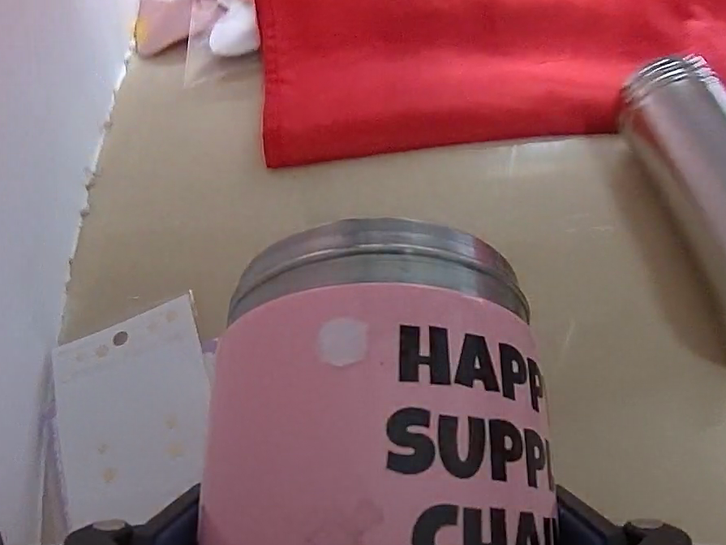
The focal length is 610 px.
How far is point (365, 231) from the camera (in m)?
0.12
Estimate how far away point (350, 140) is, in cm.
31.0
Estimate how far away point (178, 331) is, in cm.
26.1
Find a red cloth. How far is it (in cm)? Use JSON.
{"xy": [471, 3], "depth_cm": 34.8}
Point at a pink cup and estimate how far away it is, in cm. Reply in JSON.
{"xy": [376, 516], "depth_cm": 9.8}
